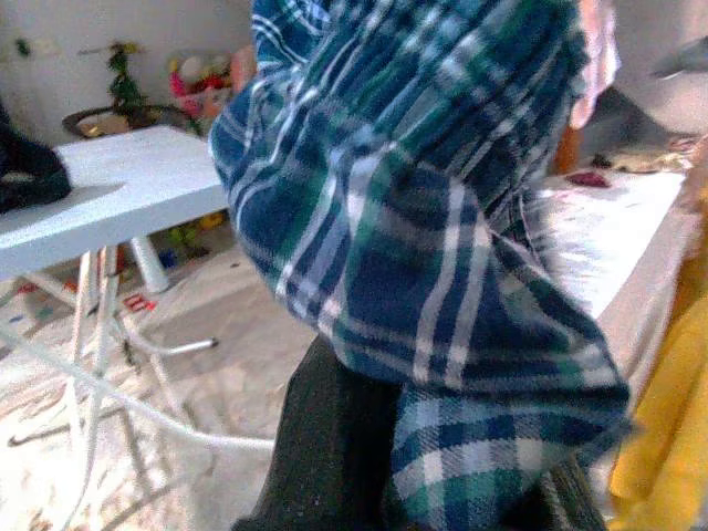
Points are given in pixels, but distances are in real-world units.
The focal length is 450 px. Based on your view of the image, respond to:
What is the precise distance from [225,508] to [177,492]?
12.8cm

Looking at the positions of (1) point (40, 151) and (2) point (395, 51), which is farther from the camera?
(1) point (40, 151)

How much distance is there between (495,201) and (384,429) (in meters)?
0.04

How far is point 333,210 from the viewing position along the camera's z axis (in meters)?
0.07

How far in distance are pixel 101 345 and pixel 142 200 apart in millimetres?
363

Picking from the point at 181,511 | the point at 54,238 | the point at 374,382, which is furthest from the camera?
the point at 181,511

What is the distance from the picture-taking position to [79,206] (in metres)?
0.69

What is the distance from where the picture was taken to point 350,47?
0.228 feet

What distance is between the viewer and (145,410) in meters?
0.94

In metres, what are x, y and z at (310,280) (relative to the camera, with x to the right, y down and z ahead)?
(-0.006, 0.003, 0.067)

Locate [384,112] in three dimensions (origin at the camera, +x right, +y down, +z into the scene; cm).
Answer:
(0.5, -2.2, 6.6)

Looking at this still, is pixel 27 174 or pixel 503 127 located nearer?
pixel 503 127

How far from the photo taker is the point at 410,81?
65 mm

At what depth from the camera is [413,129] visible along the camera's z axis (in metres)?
0.06

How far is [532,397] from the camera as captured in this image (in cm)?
5.9

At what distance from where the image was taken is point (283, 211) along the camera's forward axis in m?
0.07

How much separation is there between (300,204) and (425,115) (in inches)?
0.89

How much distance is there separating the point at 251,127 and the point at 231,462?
1129mm

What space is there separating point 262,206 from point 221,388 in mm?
1300

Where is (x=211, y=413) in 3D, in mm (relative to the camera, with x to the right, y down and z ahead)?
(-373, 404, 1191)

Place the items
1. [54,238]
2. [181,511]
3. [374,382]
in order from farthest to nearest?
[181,511] > [54,238] > [374,382]

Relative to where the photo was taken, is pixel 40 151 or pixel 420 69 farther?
pixel 40 151

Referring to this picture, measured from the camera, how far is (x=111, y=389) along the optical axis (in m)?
0.89
